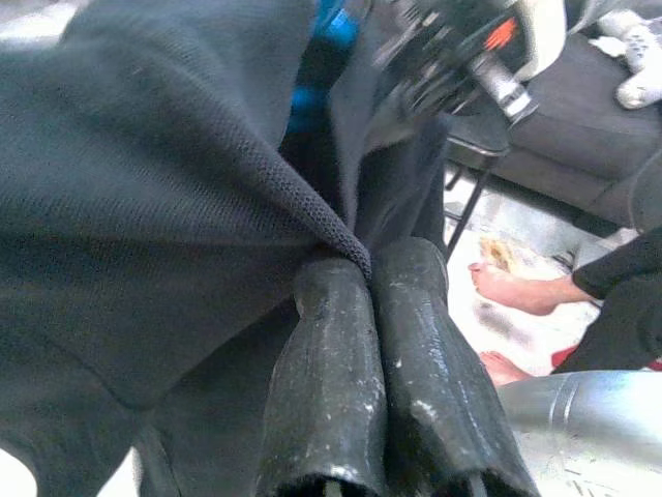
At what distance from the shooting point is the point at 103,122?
0.254 feet

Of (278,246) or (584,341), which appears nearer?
(278,246)

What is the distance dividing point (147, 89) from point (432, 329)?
0.067m

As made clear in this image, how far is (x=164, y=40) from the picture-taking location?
0.079m

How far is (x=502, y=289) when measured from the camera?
2.957 ft

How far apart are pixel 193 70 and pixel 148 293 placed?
5.6cm

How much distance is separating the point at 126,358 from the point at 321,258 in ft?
0.257

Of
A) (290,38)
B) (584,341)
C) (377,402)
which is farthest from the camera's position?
(584,341)

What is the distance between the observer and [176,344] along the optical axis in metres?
0.125

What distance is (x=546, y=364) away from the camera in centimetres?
97.0

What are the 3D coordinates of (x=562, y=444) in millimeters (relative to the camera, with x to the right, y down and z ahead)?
(176, 148, 315)

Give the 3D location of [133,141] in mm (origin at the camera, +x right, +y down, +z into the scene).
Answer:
(-38, -21, 78)

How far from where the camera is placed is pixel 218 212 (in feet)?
0.268

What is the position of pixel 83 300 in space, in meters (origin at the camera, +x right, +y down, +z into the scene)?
(-0.061, 0.012, 0.101)

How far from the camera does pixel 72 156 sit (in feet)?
0.248

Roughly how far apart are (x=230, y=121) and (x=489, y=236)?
1.176 meters

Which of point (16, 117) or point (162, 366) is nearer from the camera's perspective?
point (16, 117)

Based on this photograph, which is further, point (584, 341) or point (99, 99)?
point (584, 341)

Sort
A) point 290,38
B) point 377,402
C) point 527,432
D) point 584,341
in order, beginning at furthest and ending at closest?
1. point 584,341
2. point 527,432
3. point 290,38
4. point 377,402

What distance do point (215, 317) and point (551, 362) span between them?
104.8 centimetres

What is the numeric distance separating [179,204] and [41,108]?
32mm

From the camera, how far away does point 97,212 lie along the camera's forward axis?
7.6 centimetres

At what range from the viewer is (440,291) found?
75 millimetres
